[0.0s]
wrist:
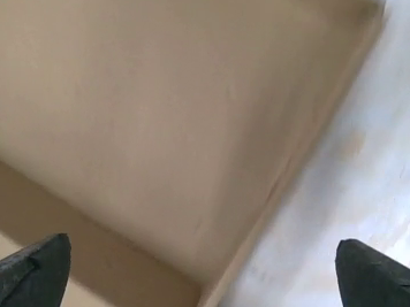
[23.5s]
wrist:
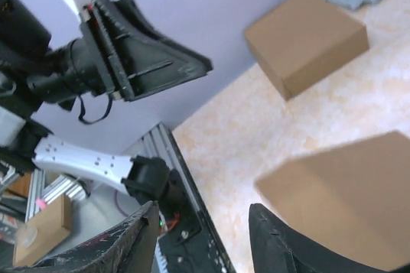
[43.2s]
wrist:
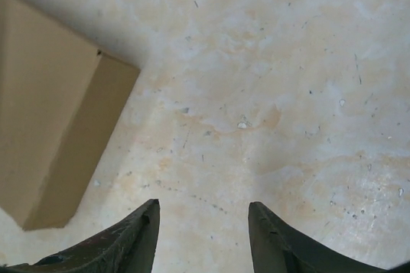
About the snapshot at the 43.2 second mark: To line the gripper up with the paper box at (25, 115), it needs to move 7 inches to the left.
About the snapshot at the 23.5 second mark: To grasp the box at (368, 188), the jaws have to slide right.
